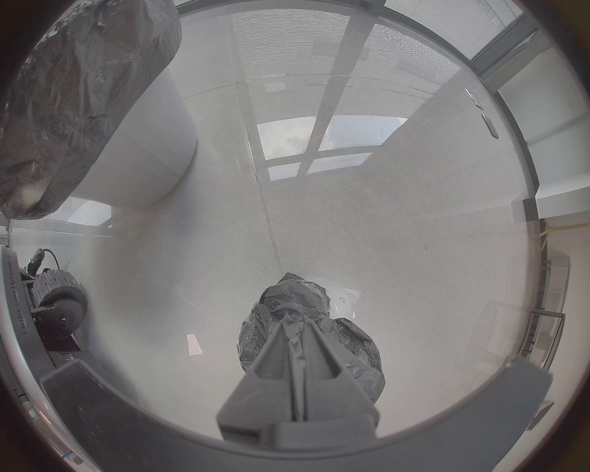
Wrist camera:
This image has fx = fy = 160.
Estimate the true distance between the point at [298, 151] and the point at [241, 220]. Give it in centimeters. Use a full sentence.
The 3D distance between the point at [298, 151] and the point at [241, 220] comes to 12.9 centimeters.
If I'm looking through this camera, how far away is the point at [387, 133] in centimeters? Tell me briefly.
The scene depth at the point at [387, 133] is 23.5 centimeters.
At what distance from the camera does the point at [241, 220] appear in centimeters? Use a full sentence.
Looking through the camera, the point at [241, 220] is about 20.5 centimeters away.
What's the distance from my viewpoint to the point at [298, 151] in centimeters? Tell me briefly.
The point at [298, 151] sits 21.7 centimeters from the camera.
Which of the point at [198, 161] and the point at [155, 186] is at the front, depth-wise? Use a full sentence.
Comparing how far the point at [198, 161] and the point at [155, 186] are from the camera, the nearer is the point at [155, 186].
Estimate depth: the point at [171, 222]. Give it in centimeters. Use a full sentence.
Relative to the camera, the point at [171, 222] sits at a depth of 19.5 centimeters.
The point at [171, 222] to the point at [387, 133], how far in centimeters? Use a full sentence.
Taking depth into account, the point at [171, 222] and the point at [387, 133] are 39.0 centimeters apart.
